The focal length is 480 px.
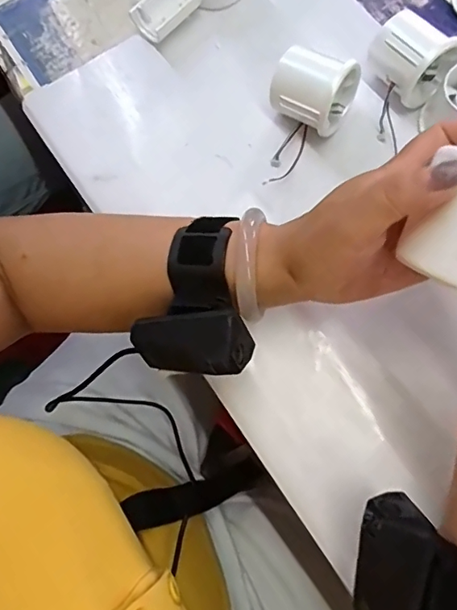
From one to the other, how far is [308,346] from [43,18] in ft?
1.212

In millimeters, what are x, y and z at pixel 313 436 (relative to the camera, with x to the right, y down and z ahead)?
(57, 85, 332)

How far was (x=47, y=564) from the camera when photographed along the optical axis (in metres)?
0.232

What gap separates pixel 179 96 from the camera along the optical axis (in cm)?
38.8

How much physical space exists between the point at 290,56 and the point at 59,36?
0.721 feet

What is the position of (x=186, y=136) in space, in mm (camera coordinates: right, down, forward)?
(-34, -139, 379)

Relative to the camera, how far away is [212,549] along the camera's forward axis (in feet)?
1.428

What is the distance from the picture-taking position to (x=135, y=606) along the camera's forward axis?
242 mm

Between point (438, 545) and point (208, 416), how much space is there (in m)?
0.337

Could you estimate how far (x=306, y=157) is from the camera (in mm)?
366

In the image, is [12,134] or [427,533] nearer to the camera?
[427,533]

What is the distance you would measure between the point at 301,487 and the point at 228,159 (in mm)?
240

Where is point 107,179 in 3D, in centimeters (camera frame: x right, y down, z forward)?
(-9.6, -10.2, 37.7)

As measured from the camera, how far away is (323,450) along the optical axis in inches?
12.95

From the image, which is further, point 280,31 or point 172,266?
point 280,31

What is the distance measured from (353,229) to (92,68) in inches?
11.99

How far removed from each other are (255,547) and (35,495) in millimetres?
307

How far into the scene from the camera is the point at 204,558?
0.416 meters

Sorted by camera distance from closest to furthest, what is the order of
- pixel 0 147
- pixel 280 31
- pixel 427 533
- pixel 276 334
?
1. pixel 427 533
2. pixel 276 334
3. pixel 280 31
4. pixel 0 147

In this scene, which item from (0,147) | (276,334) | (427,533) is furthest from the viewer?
(0,147)

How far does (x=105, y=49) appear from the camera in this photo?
40.2 centimetres

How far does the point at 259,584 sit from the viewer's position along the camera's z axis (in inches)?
19.04

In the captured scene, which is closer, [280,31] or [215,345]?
[215,345]
